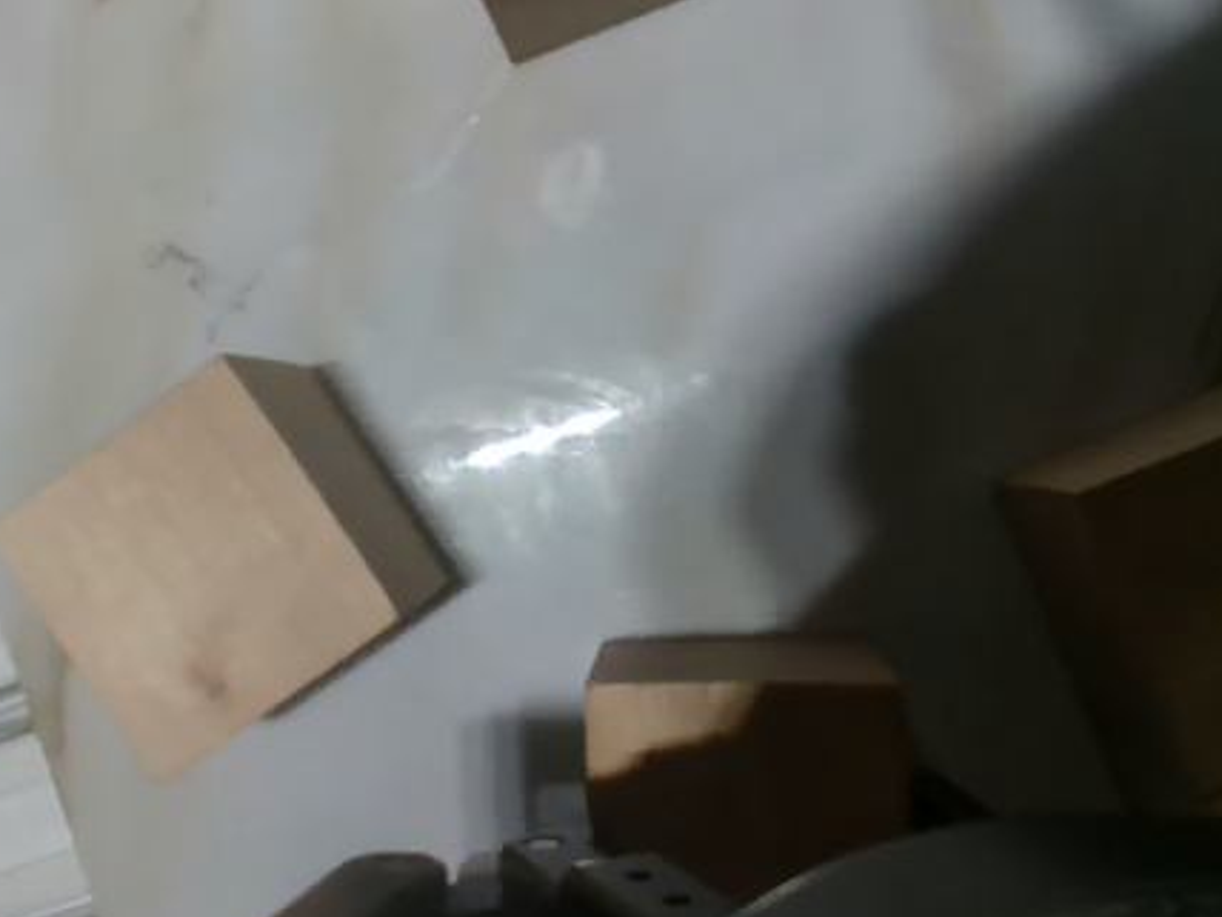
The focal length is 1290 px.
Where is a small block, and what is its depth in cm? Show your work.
Location: (746, 752)
Edge pixels: (586, 768), (915, 768)
Span in pixels = 915 - 586 = 329 px
Physical span ≈ 4.6 cm
Depth = focal length * physical span / span in pixels = 1290 * 4.6 / 329 = 18.0 cm
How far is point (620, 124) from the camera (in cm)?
23.9
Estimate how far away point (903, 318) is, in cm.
23.5
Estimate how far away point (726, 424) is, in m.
0.240
